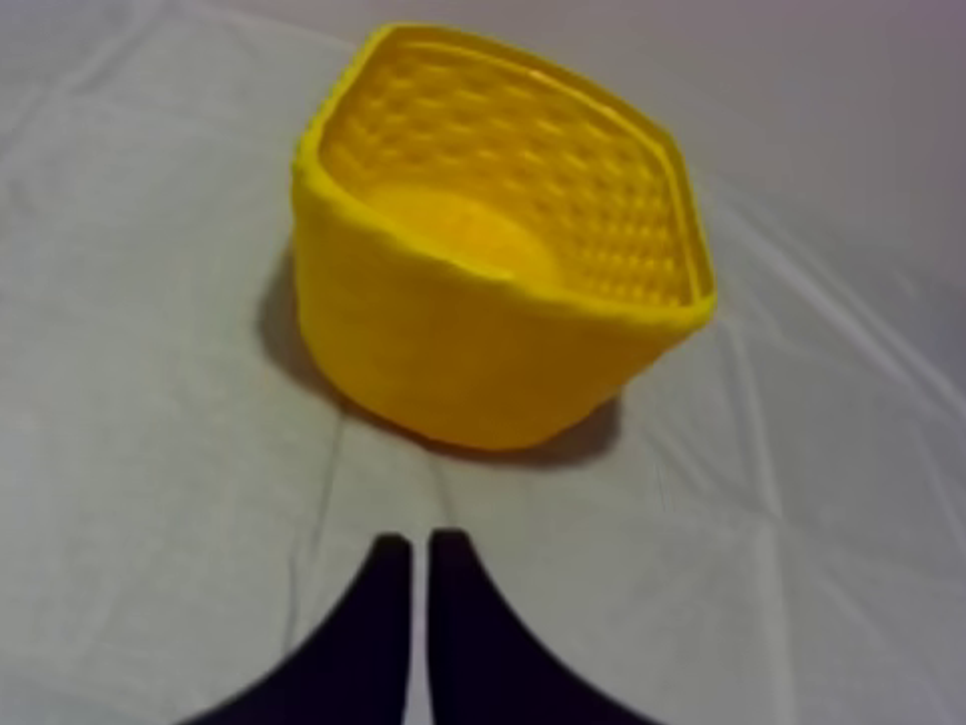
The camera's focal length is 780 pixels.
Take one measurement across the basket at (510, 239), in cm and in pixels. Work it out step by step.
Real size ≈ 15.7 cm
Edge pixels: (297, 155), (674, 343)
Size in pixels = √((674 - 297)² + (343 - 155)²) = 421 px
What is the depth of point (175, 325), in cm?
33.7
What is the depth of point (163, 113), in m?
0.444
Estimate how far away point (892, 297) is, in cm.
61.7
